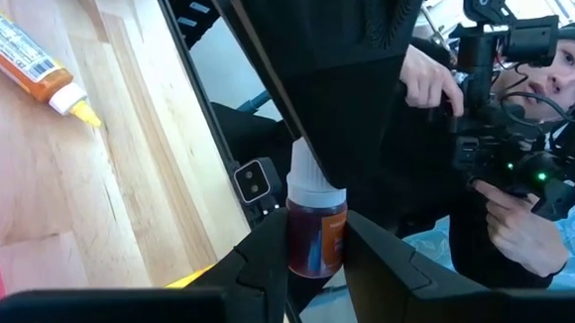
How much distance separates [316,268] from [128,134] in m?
0.298

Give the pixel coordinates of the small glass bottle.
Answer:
[314,232]

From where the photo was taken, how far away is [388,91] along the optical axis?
2.81 inches

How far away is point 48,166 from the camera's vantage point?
0.850 feet

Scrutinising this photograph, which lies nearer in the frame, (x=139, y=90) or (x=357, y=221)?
(x=357, y=221)

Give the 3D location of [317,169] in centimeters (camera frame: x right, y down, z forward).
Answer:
(0.8, 0.2, 8.6)

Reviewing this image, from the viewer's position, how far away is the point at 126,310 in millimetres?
35

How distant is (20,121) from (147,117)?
117 mm

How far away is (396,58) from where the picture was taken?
0.067 metres

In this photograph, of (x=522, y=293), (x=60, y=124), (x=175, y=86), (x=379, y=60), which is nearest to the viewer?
(x=522, y=293)

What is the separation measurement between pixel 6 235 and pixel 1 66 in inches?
5.36

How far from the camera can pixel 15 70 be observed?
25.4 cm

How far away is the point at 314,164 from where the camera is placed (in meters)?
0.086

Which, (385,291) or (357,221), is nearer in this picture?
(385,291)

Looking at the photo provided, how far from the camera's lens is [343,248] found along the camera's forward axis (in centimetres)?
9.6

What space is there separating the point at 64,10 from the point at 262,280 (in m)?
0.407

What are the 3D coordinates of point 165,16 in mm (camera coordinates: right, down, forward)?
(-176, -208, 460)

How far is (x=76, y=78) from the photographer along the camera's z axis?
1.030 ft
